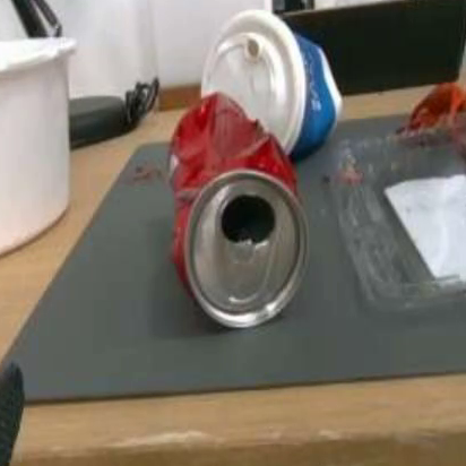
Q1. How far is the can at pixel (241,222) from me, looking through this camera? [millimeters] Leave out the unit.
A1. 242

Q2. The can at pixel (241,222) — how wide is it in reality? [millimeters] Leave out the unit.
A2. 55

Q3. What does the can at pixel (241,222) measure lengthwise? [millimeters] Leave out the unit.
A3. 106

